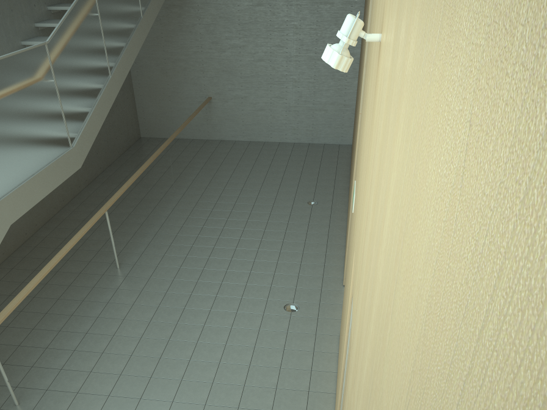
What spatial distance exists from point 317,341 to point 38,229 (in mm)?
5015

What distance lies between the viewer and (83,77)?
667 cm

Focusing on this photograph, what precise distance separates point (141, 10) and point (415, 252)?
28.2 ft

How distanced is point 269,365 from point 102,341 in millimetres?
1909

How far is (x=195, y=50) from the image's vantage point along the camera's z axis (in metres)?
11.8

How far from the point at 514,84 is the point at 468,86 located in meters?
0.13

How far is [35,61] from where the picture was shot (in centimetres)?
568

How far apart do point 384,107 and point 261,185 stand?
27.4 ft

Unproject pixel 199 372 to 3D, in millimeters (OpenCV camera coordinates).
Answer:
(-758, 1656, 5086)

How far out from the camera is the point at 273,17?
11.4 meters

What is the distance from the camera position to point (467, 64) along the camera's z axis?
47cm

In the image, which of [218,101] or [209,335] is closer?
[209,335]

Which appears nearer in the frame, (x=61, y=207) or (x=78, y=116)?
(x=78, y=116)

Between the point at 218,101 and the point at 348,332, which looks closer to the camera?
the point at 348,332

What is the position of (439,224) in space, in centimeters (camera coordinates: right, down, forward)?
(15, 2, 50)

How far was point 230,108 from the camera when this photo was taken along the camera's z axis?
12143mm

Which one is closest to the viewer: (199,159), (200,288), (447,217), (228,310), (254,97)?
(447,217)

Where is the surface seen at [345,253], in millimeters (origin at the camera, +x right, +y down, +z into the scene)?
(999, 658, 7377)

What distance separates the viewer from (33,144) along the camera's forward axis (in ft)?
18.1

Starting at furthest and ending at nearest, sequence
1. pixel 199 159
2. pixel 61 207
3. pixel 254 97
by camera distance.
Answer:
pixel 254 97 > pixel 199 159 > pixel 61 207

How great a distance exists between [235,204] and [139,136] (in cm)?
441

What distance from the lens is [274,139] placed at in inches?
482

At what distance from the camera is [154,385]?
4.90 m
